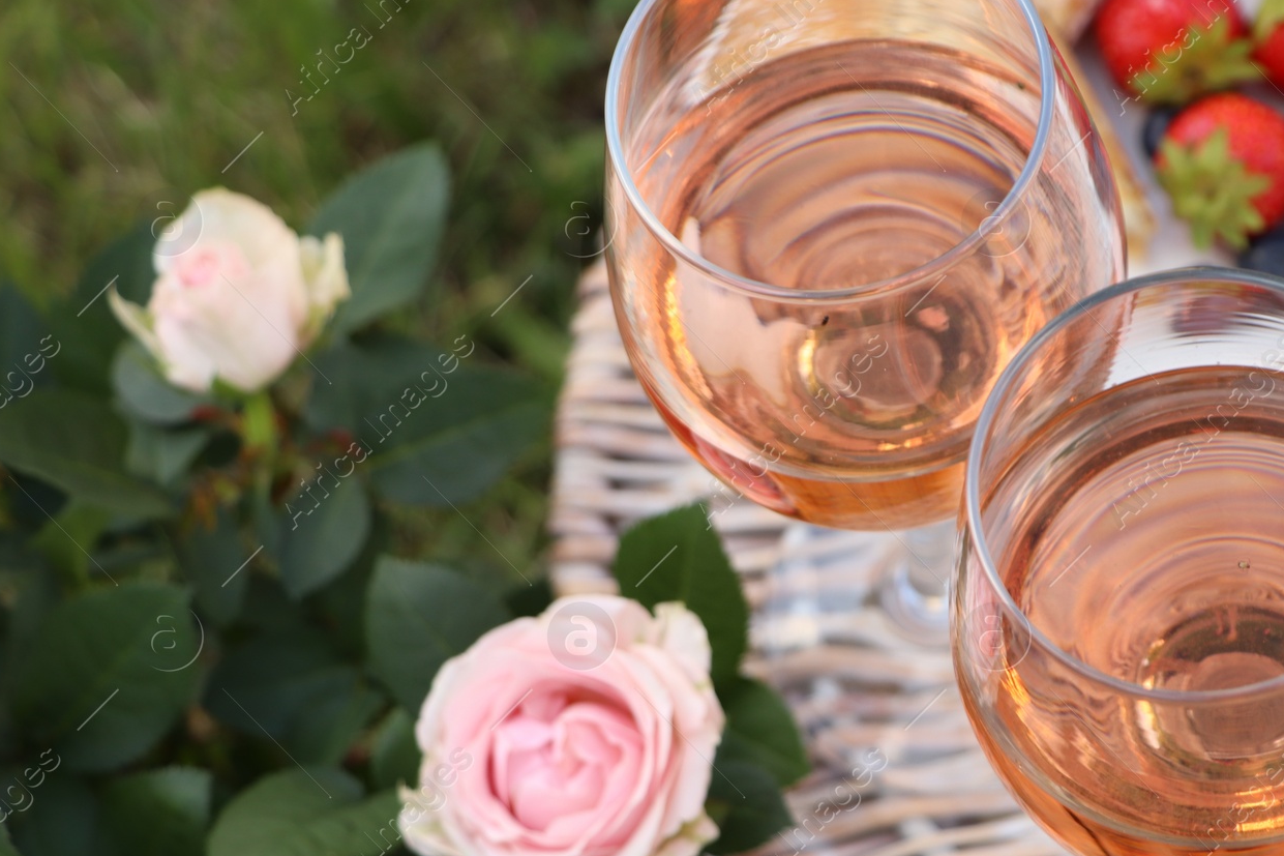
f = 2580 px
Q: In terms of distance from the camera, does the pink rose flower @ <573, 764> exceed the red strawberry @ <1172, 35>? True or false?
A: False.
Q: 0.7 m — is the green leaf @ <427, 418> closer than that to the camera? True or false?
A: True.
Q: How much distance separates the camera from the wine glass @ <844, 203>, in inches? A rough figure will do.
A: Somewhere near 17 in.
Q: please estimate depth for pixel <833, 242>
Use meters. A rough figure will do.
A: The depth is 0.44 m.
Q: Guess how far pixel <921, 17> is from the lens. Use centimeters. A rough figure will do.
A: Around 42 cm.
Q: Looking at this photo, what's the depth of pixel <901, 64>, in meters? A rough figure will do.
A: Somewhere near 0.43 m.
